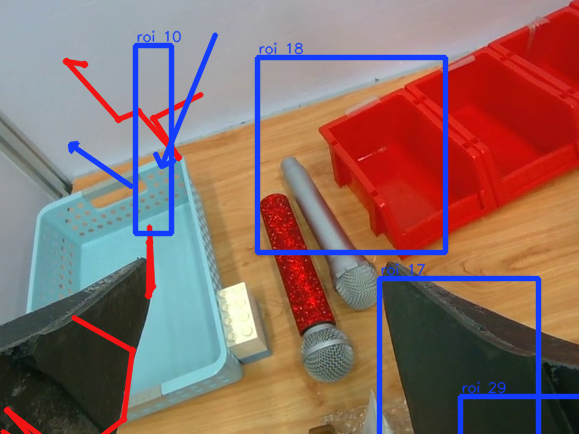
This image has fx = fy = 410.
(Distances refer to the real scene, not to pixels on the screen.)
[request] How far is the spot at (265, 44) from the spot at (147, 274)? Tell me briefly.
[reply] It comes to 0.515 meters.
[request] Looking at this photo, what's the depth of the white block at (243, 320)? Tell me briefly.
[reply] 0.395 meters, roughly.
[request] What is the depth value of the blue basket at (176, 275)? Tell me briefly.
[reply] Maybe 0.511 meters.
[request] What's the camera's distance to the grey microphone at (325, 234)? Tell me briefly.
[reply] Estimated at 0.463 meters.
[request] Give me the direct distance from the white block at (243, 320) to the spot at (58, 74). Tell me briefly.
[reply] Around 0.439 meters, point to point.
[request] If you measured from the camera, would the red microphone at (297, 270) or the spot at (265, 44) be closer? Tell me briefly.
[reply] The red microphone at (297, 270) is nearer the lens.
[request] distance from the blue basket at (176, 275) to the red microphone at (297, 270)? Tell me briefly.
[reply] Roughly 0.171 meters.
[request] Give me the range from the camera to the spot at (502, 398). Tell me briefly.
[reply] Approximately 0.076 meters.
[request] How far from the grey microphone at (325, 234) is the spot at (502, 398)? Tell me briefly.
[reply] It's about 0.387 meters.
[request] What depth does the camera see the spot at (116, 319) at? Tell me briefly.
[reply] Roughly 0.112 meters from the viewpoint.
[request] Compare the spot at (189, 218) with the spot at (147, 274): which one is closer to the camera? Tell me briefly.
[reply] The spot at (147, 274) is closer.
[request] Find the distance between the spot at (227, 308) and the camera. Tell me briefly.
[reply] Around 0.405 meters.
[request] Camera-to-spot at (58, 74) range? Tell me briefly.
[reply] Approximately 0.550 meters.
